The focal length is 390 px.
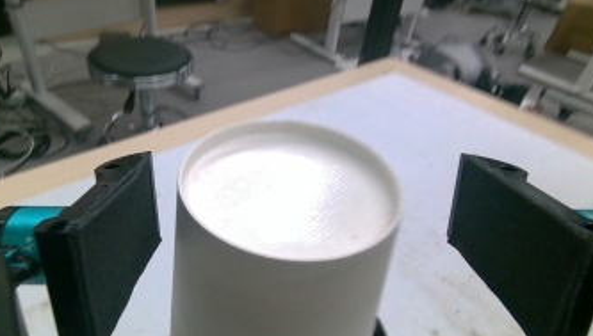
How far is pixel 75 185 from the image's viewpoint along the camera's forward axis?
0.370 m

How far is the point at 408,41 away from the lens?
276.0cm

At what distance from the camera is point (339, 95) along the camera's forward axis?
601 millimetres

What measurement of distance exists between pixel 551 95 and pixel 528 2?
118.2 cm

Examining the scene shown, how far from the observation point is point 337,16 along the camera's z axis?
2272 millimetres

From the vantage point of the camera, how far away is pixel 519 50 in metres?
3.025

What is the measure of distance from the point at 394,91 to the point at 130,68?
2.573ft

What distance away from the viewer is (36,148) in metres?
1.348

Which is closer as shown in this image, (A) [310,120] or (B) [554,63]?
(A) [310,120]

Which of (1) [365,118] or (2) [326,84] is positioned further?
(2) [326,84]

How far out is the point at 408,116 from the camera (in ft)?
1.890

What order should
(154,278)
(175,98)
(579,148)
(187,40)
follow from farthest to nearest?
(187,40), (175,98), (579,148), (154,278)

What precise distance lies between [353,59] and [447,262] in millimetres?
2192

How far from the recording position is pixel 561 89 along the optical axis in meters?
2.423

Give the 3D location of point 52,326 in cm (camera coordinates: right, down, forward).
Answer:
(-17.2, 11.2, 25.8)

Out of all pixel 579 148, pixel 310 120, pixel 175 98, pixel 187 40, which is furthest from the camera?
pixel 187 40

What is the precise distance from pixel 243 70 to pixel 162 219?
193.8cm

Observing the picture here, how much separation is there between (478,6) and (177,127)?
14.169ft

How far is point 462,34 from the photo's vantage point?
3.202 m

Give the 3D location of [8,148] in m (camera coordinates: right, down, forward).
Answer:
(-1.047, -0.071, 1.324)

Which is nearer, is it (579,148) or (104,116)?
(579,148)

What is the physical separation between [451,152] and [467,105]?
0.529ft

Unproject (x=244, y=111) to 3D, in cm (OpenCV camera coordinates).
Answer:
(-7.4, -8.1, 54.8)
